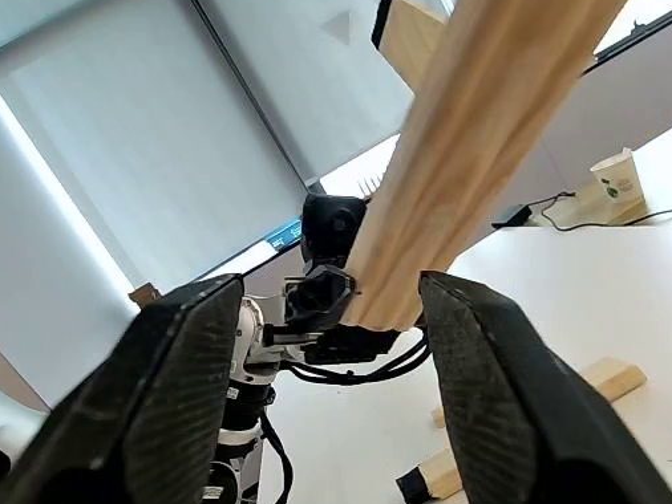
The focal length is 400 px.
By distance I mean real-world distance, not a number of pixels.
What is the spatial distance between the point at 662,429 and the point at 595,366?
3.31 inches

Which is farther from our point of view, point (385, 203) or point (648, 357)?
point (648, 357)

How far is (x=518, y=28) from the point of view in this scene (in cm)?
11.2

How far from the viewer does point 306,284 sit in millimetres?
223

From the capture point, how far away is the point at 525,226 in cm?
99.6

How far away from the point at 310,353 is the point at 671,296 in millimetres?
431

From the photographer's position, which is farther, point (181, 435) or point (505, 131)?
point (505, 131)

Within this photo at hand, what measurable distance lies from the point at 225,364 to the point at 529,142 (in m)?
0.114

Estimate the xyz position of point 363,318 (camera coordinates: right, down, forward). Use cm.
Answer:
(1.3, 3.2, 19.0)

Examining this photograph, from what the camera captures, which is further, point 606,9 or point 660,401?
point 660,401

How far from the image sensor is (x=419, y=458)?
0.427 meters

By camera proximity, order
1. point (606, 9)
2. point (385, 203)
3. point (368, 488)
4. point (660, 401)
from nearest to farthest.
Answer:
point (606, 9), point (385, 203), point (660, 401), point (368, 488)

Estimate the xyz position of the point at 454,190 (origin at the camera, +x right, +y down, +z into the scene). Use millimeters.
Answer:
(42, -22, 144)

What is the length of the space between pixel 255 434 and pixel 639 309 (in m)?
0.441

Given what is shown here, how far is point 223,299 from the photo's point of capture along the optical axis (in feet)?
0.290

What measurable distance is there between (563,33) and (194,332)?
0.400 feet

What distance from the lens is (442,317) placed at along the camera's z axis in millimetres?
87

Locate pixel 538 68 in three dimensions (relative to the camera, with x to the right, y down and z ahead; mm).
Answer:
(57, -52, 118)

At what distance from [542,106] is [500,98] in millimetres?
14

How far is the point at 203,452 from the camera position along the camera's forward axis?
7.6 cm

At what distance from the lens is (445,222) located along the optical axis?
15.5 centimetres

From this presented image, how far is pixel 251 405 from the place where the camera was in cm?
33.9

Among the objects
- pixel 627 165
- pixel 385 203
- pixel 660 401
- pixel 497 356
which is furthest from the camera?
pixel 627 165
